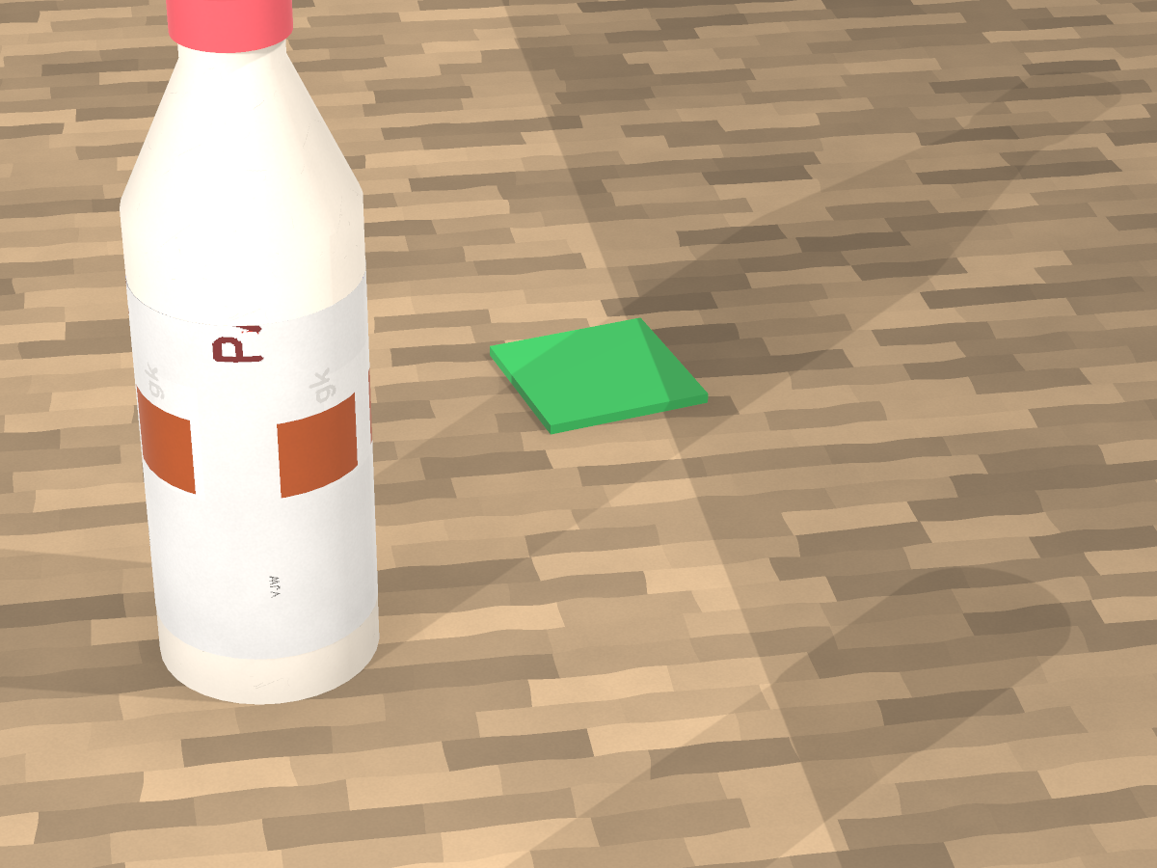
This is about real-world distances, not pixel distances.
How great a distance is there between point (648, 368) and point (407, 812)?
0.757ft

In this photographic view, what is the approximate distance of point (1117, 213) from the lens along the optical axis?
3.102ft

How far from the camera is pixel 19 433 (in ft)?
2.639

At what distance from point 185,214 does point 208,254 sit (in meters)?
0.011

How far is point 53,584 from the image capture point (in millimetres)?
734

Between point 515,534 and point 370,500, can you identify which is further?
point 515,534

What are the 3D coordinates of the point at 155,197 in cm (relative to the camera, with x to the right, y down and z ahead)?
(-10.3, -5.7, 62.2)

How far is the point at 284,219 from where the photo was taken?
61.9 cm

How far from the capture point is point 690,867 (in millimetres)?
632

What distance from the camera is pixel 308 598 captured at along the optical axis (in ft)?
2.208

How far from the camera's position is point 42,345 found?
2.797 ft

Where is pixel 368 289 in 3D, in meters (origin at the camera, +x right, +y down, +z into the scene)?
(-0.073, -0.050, 0.889)

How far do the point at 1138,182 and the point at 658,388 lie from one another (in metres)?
0.247

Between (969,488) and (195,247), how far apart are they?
0.276 meters

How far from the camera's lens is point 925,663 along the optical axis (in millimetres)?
706

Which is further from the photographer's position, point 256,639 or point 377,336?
point 377,336

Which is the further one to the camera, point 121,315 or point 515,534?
point 121,315

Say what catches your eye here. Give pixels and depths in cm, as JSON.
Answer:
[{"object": "bottle", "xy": [252, 367], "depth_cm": 63.3}]
